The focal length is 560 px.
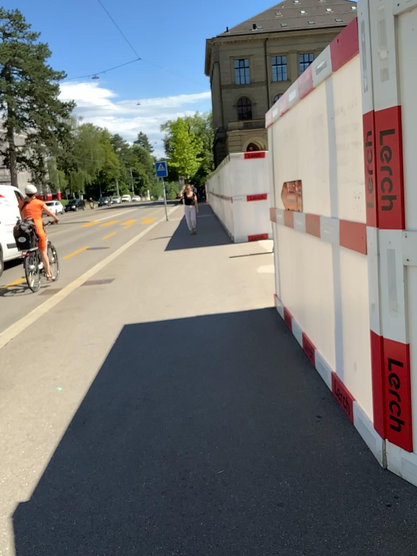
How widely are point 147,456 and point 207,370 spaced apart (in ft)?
4.50

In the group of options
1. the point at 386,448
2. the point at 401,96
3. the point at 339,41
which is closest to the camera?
the point at 401,96

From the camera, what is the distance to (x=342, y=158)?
9.99 feet

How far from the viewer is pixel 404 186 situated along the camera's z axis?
231 cm

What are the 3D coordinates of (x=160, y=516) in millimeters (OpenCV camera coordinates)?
(-207, 1031, 2408)

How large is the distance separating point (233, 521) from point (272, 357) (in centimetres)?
225

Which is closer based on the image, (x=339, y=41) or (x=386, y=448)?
(x=386, y=448)

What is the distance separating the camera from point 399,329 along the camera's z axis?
2.45 m

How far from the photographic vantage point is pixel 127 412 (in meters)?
3.61

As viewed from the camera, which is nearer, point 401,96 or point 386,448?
point 401,96

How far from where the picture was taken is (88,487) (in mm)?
2714

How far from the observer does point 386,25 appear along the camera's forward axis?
7.45 ft

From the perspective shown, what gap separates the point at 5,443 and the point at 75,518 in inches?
41.3

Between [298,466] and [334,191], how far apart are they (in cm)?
152

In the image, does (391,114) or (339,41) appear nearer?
(391,114)

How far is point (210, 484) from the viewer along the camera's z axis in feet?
8.62

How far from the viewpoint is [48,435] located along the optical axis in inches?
134

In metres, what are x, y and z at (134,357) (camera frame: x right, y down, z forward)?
(-0.63, 0.69, 4.78)

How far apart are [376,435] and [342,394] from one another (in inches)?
25.9

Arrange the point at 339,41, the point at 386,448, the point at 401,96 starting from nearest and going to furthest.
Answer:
the point at 401,96 < the point at 386,448 < the point at 339,41

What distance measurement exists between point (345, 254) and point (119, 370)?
2.22 meters

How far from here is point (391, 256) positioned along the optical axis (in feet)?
7.99

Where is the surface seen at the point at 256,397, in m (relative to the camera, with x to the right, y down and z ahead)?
(0.32, 0.79, 3.71)
